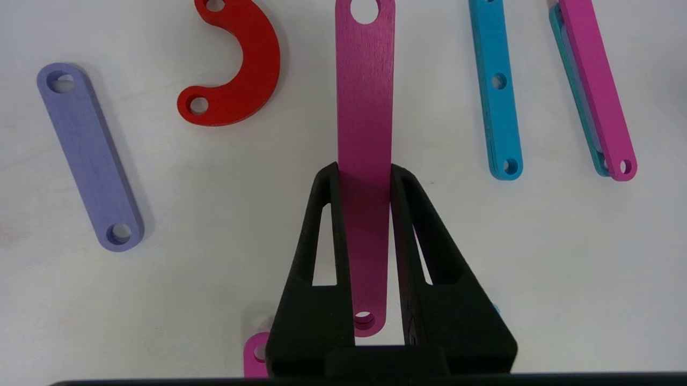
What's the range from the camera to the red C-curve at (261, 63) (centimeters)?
17.0 cm.
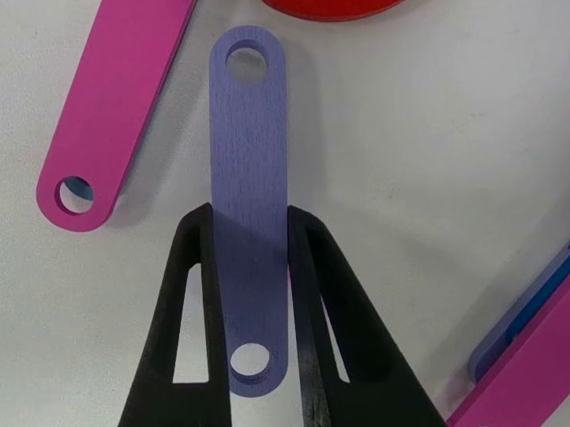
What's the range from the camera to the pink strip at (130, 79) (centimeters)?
12.2 cm.
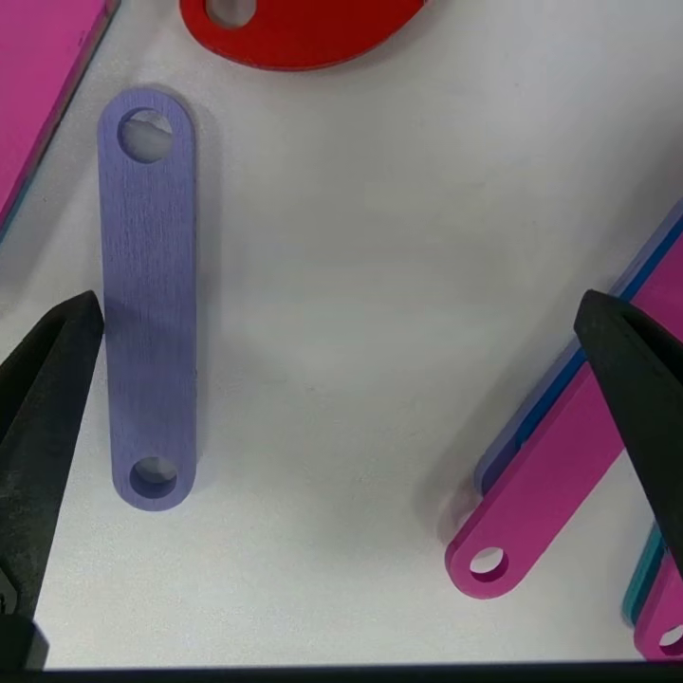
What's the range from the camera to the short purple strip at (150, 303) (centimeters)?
12.6 cm.
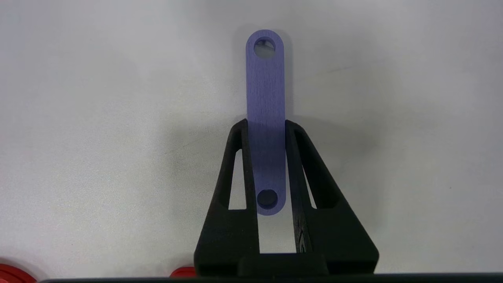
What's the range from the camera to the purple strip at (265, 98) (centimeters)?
11.4 cm.
